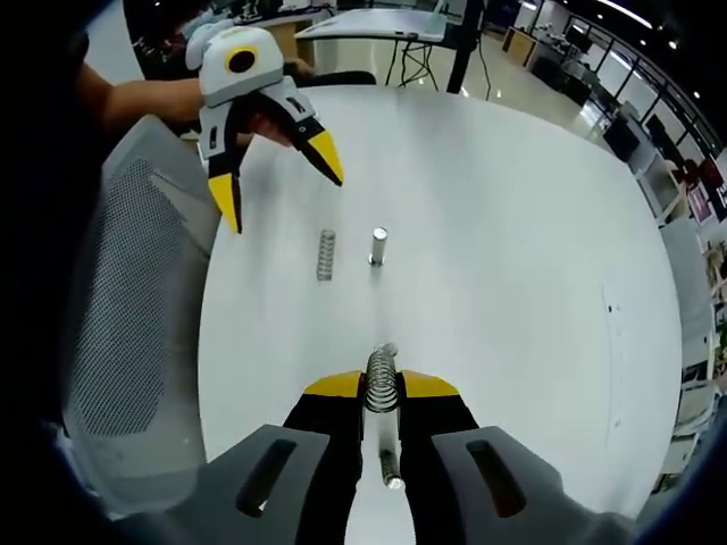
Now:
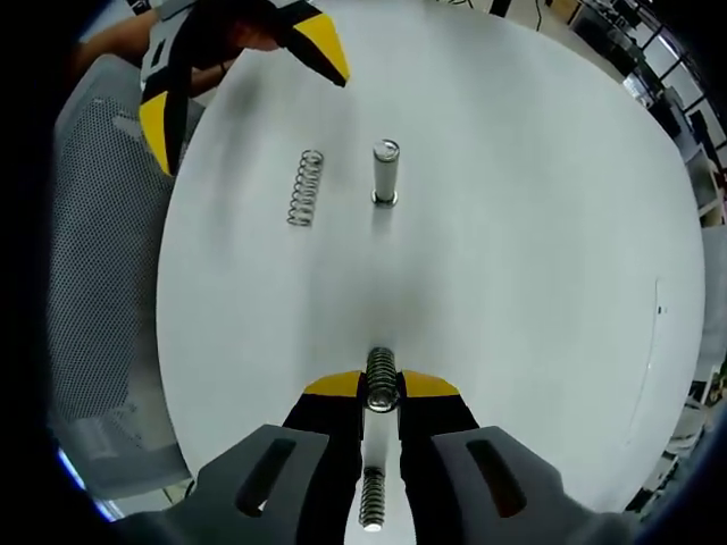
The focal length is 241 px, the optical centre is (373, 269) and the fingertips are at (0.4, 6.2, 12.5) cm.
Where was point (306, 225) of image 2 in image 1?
[328, 280]
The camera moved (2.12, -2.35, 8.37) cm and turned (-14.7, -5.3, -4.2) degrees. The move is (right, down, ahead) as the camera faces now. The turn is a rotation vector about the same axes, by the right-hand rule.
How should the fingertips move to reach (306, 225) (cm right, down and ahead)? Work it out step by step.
In image 1: (328, 280)
Lens distortion: small
With the camera's turn undone = (328, 280) rotated by (14.7, 5.3, 4.2) degrees = (352, 215)
Shift in x = 352 - 306 = 46 px
Pixels from centre = 352 - 373 = -21 px
Depth = (focal length * move right - pixels from centre * move ahead) / shift = (241 * 2.12 - (-21) * 8.37) / 46 = (510.92 - (-175.77)) / 46 = 686.69 / 46 = 14.9 cm
Right of the camera: about -4.3 cm
Down from the camera: about -2.8 cm
Offset = (right, down, depth) - fingertips = (-4.3, -2.8, 14.9) - (0.4, 6.2, 12.5) = (-4.7, -9.0, 2.4) cm
If I closed now, would that point be between the fingertips? no
